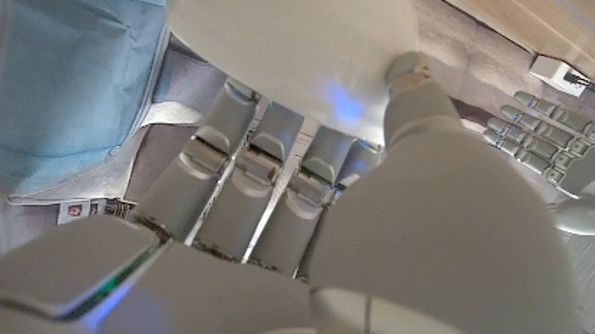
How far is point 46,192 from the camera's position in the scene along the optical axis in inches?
22.15

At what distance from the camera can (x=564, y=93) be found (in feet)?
2.902

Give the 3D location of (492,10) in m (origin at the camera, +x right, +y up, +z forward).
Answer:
(0.402, 0.295, 0.659)

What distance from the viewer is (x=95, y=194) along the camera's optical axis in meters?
0.623

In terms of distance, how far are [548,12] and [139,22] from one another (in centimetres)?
65.2

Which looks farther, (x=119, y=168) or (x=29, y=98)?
(x=119, y=168)

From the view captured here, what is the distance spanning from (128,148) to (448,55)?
0.696m

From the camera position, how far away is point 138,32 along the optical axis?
0.498 m

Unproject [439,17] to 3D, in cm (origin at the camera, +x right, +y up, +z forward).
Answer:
(30.7, 29.4, 69.3)

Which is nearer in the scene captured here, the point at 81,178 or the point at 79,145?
the point at 79,145

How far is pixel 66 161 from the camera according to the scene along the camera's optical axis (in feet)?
1.779

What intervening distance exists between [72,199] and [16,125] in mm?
149

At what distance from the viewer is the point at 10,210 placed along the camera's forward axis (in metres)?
0.549

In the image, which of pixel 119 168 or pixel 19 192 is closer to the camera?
pixel 19 192

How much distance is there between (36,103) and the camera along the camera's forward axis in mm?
494

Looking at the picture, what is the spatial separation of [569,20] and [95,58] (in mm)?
747

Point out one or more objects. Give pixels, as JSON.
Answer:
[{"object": "bowl", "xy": [294, 12]}]

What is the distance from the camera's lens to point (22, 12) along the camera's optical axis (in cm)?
47.6
